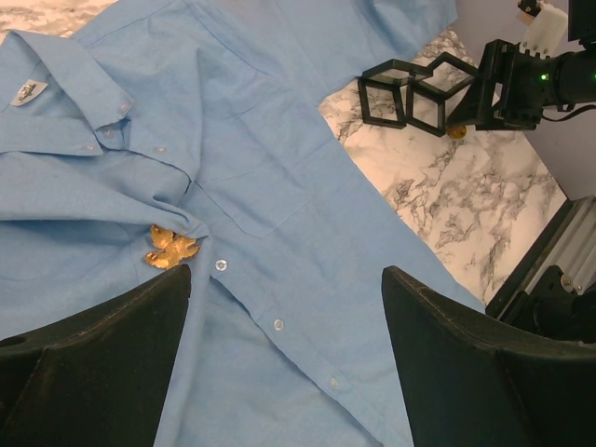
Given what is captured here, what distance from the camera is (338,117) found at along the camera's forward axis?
1.613 ft

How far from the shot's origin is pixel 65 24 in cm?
37.3

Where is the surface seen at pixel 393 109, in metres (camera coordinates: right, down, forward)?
(0.137, -0.175, 0.536)

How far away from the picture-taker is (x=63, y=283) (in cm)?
29.7

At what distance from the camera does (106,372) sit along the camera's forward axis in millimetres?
86

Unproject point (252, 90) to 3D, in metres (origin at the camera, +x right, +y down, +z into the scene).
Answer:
(-0.057, -0.165, 0.437)

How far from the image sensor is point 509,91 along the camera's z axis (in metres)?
0.454

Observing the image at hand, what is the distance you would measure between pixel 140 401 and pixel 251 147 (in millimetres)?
348

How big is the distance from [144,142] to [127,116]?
35 mm

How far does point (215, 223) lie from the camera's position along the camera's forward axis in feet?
1.255

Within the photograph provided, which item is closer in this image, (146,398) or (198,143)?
(146,398)

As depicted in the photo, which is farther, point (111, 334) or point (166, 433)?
point (166, 433)

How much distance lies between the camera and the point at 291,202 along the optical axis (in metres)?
0.423

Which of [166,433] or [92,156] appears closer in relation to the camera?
[166,433]

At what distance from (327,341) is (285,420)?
0.089 meters

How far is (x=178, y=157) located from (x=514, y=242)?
0.517 m

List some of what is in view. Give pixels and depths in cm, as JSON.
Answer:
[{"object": "gold leaf-shaped brooch", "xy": [170, 250], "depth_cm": 30.6}]

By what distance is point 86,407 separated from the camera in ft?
0.255
